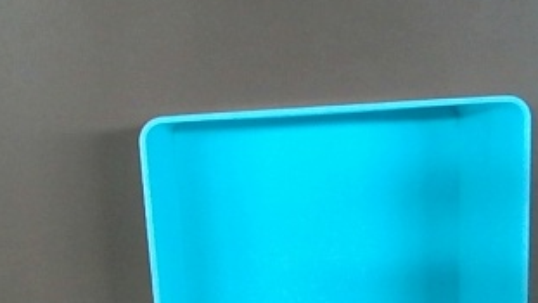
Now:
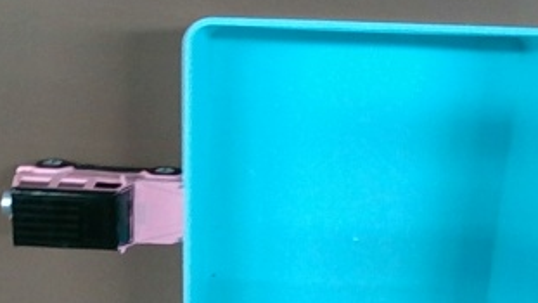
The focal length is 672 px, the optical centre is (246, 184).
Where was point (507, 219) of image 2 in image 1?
[465, 272]
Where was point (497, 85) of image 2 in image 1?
[438, 149]
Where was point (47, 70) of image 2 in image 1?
[24, 172]
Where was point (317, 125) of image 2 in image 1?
[276, 200]
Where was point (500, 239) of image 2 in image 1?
[462, 292]
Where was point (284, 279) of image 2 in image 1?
out of view
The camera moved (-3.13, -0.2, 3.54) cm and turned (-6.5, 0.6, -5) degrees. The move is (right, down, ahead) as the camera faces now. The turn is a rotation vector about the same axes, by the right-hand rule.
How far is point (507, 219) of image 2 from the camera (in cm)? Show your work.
Same point in image 1: (465, 272)
Lens distortion: small
Without the rotation = (465, 272) rotated by (6.5, -0.6, 5) degrees = (450, 213)
Disparity in x = 450 − 507 = -57 px
Pixels from centre = 450 − 246 = 204 px
Depth = (focal length × move right − pixels from centre × move ahead) / disparity = (672 × (-3.13) − 204 × 3.54) / (-57) = (-2103.36 − 722.16) / (-57) = -2825.52 / (-57) = 49.6 cm
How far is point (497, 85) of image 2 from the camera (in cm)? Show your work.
Same point in image 1: (438, 149)
Lens distortion: small
Without the rotation = (438, 149) rotated by (6.5, -0.6, 5) degrees = (438, 89)
Disparity in x = 438 − 497 = -59 px
Pixels from centre = 438 − 246 = 192 px
Depth = (focal length × move right − pixels from centre × move ahead) / disparity = (672 × (-3.13) − 192 × 3.54) / (-59) = (-2103.36 − 679.68) / (-59) = -2783.04 / (-59) = 47.2 cm
